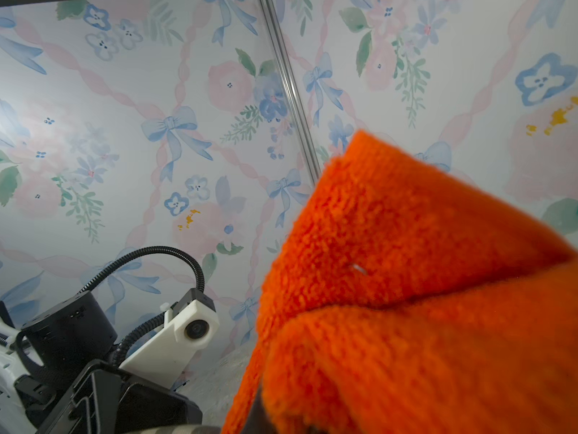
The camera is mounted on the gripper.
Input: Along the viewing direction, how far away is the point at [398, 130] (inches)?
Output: 22.3 inches
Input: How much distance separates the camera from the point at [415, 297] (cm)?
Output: 6.0 centimeters
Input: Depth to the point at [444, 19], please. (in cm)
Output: 41.1 centimeters
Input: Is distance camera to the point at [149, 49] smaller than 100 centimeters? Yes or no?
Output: Yes
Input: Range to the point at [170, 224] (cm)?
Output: 71.6 centimeters
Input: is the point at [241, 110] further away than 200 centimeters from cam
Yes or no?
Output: No
